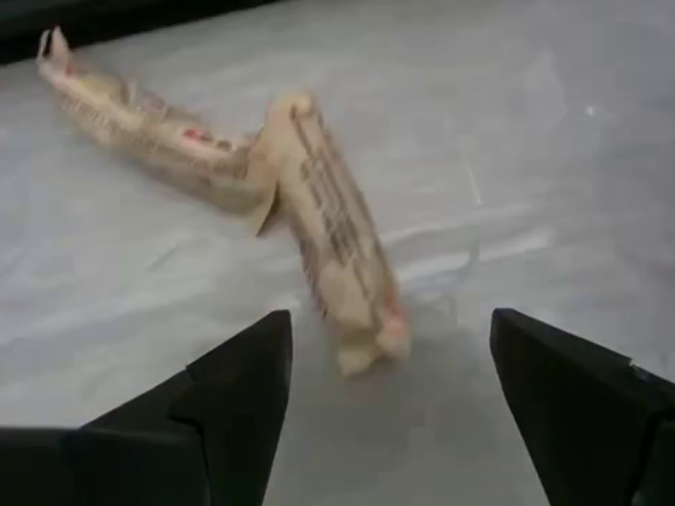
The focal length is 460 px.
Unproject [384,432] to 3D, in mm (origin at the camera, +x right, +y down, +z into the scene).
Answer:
(14, 54, 136)

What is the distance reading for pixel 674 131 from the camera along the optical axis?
0.480 ft

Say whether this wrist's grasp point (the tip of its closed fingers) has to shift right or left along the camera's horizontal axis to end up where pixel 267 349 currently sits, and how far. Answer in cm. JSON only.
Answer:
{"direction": "left", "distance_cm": 2.6}

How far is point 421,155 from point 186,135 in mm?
72

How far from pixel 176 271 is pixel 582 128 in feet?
0.455

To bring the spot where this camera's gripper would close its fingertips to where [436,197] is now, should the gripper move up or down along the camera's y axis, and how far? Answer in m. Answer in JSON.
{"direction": "up", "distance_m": 0.038}

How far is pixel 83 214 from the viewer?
0.146m

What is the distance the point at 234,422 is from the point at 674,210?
15.0cm

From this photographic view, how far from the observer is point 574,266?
14.1cm

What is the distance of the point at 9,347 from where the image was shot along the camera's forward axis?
0.141 m

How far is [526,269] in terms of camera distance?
142mm

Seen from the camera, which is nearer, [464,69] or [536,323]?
[536,323]

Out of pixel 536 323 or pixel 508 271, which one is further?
pixel 508 271

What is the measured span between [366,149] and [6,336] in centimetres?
12.7

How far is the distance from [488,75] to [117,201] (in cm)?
12.7

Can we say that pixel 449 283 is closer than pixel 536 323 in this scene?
No

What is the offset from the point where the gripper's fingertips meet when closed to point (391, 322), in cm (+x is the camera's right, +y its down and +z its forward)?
(0.3, 0.0, 2.0)

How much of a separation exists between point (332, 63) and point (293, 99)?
0.027 m

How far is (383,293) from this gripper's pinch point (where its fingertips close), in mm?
23

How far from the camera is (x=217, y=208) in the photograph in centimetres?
14.5

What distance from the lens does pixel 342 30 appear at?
15.2 cm

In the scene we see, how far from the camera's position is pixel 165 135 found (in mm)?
129

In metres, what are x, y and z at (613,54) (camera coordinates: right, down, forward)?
(0.093, -0.067, 0.150)

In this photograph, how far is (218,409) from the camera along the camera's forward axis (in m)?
0.064

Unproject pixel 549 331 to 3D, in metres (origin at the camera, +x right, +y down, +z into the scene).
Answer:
(0.043, 0.016, 0.090)
